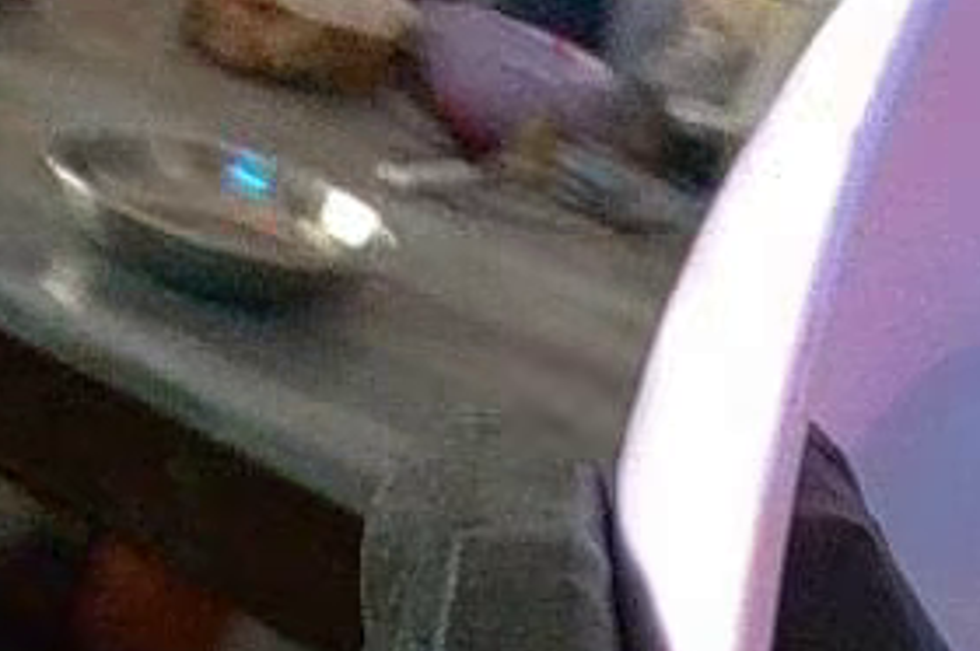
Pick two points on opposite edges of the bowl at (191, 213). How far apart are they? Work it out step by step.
Actual span ≈ 12.2 cm
Edges: (60, 187), (379, 251)
Span in the image = √((379 - 60)² + (251 - 187)²) = 325 px
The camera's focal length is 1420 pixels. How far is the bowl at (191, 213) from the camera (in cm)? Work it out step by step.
Depth = focal length × actual span / span in the image = 1420 × 12.2 / 325 = 53.3 cm
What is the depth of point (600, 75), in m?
0.97
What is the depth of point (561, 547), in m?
0.07
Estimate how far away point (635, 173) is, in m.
0.93
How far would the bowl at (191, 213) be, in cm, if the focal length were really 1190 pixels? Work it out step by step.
Depth = focal length × actual span / span in the image = 1190 × 12.2 / 325 = 44.7 cm
